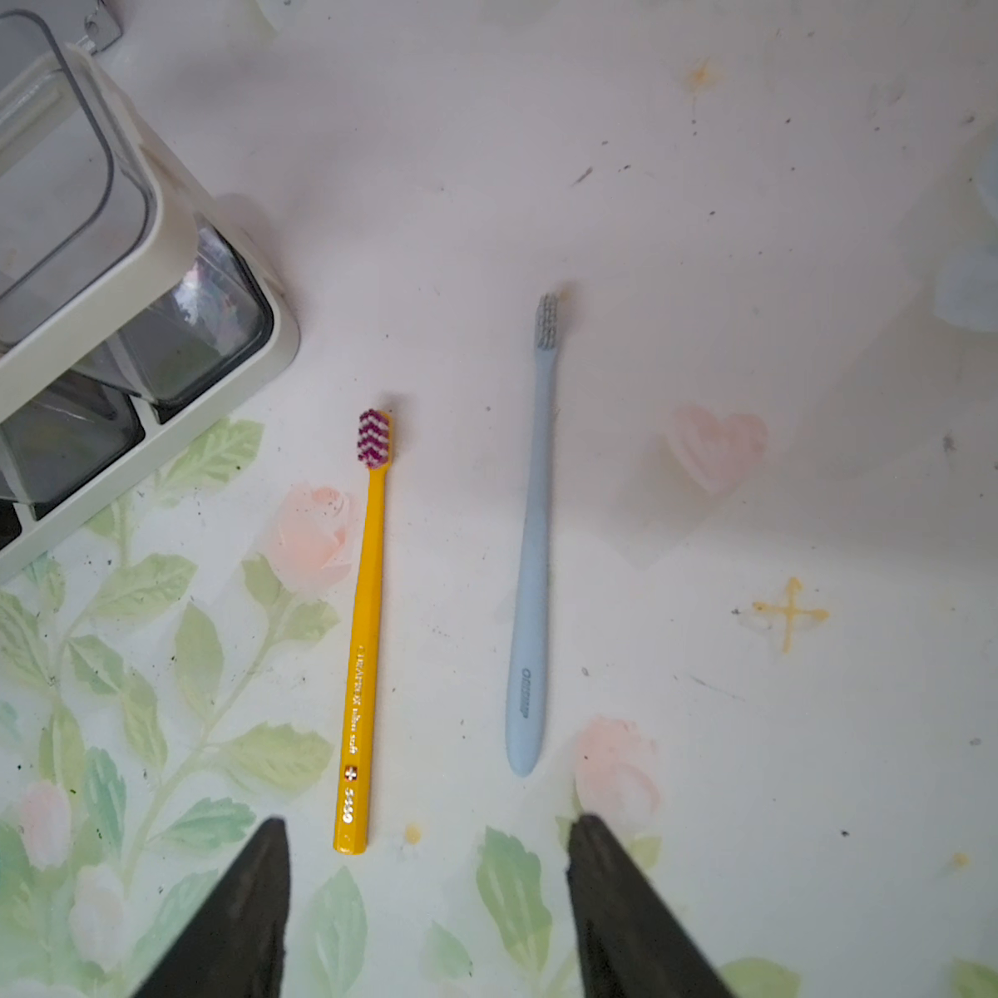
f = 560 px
How far is the yellow toothbrush @ (352, 819) from the end effector fingertips (centimeters)? No need to be exact. Format: JSON
Answer: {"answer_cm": 16}
left or right to line up w/ the pale blue toothbrush @ (529, 639)? Format: JSON
Answer: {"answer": "right"}
Along the gripper's axis, how far is the pale blue toothbrush @ (529, 639) ahead of the jaws (centimeters)? No need to be exact. Format: JSON
Answer: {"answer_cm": 13}
